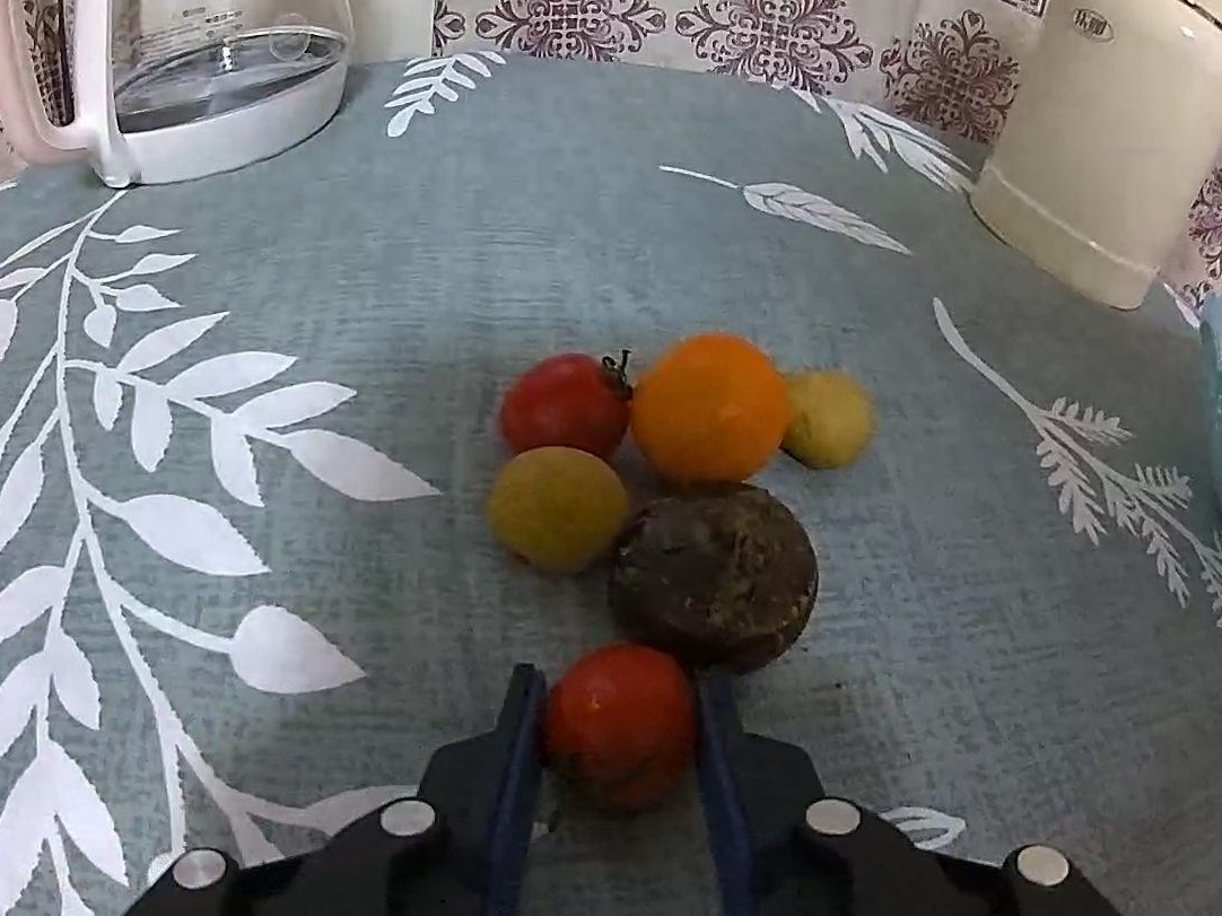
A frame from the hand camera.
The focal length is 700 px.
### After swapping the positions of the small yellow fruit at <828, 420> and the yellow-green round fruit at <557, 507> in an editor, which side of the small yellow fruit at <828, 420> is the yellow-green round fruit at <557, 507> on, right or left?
right

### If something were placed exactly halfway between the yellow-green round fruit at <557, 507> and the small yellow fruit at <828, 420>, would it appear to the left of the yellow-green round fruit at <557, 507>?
no

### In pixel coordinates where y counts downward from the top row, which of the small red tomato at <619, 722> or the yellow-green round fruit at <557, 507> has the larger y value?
the small red tomato

